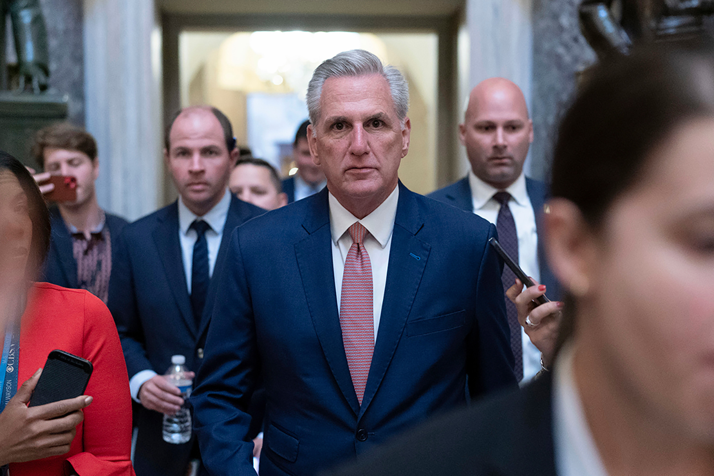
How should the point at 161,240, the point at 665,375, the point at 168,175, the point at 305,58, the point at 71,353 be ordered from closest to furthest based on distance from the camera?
the point at 665,375 → the point at 71,353 → the point at 161,240 → the point at 168,175 → the point at 305,58

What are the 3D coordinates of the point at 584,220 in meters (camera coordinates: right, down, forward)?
(0.28, -0.02, 0.87)

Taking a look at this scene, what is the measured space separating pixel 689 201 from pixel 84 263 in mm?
3649

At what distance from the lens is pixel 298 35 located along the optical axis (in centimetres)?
1126

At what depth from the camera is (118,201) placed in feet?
19.9

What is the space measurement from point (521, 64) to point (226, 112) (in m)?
7.01

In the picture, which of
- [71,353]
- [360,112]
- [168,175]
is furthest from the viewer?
[168,175]

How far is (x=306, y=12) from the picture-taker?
7.22m

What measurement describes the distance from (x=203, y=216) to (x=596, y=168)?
2640 millimetres

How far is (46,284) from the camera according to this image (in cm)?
191

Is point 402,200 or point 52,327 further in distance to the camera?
point 402,200

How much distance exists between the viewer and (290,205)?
223cm

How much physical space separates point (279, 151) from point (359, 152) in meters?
10.00

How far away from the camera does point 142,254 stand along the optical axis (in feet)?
10.2

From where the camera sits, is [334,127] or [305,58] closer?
[334,127]

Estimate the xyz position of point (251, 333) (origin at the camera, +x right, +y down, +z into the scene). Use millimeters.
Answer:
(-307, 279, 2088)

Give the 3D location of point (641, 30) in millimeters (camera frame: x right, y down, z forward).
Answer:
(1673, -1217, 4199)

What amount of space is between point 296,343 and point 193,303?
4.04ft

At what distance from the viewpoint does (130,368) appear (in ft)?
9.64

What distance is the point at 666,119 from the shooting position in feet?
2.60

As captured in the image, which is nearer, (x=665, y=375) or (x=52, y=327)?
(x=665, y=375)

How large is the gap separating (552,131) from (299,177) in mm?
4644

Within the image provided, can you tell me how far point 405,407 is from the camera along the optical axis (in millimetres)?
1967
